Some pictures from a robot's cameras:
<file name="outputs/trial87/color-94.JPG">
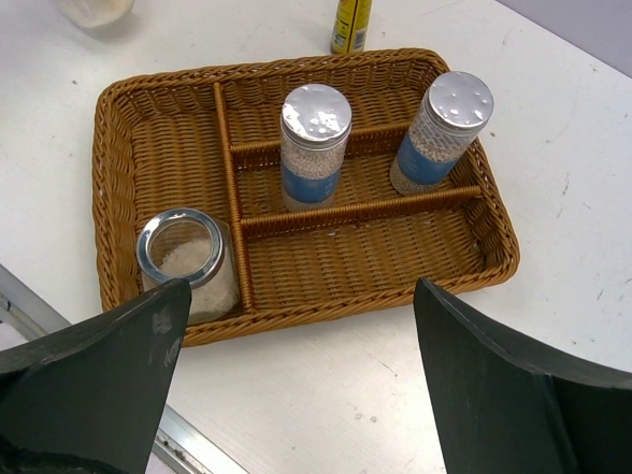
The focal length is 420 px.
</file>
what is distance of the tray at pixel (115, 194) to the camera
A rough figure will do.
About 17 inches.
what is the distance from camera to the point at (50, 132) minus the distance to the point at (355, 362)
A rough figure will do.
The point at (50, 132) sits 3 inches further back.
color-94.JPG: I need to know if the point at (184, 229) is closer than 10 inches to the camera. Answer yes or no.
no
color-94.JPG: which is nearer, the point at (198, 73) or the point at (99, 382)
The point at (99, 382), by the look of it.
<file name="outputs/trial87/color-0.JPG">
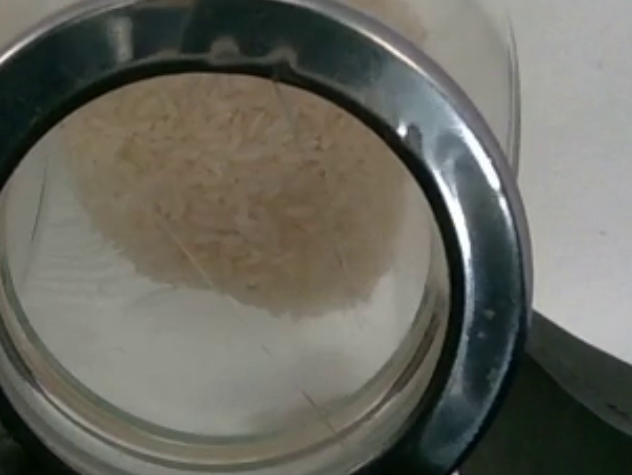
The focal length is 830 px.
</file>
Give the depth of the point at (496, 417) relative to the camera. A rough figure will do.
Depth: 4 inches.
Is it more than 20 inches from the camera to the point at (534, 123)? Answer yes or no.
no
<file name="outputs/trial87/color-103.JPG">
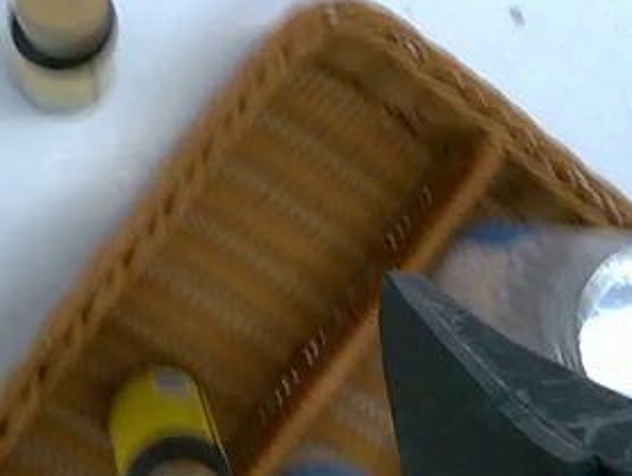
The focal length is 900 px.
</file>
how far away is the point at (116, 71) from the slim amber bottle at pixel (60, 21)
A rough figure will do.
Somewhere around 6 inches.
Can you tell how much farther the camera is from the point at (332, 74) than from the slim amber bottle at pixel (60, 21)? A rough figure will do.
The gap is 7 inches.
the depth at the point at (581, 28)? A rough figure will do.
Roughly 18 inches from the viewpoint.
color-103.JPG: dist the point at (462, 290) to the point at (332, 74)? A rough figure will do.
approx 5 inches
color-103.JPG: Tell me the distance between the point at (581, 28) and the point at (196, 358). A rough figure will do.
Roughly 10 inches in a straight line.
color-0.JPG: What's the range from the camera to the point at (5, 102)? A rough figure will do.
Looks like 4 inches.
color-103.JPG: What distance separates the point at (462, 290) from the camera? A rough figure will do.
The point at (462, 290) sits about 14 inches away.
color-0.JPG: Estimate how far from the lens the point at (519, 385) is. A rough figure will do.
The camera is 4 inches from the point at (519, 385).
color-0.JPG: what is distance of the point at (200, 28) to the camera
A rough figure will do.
About 4 inches from the camera.
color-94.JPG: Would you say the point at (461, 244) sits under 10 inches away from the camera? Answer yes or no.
no
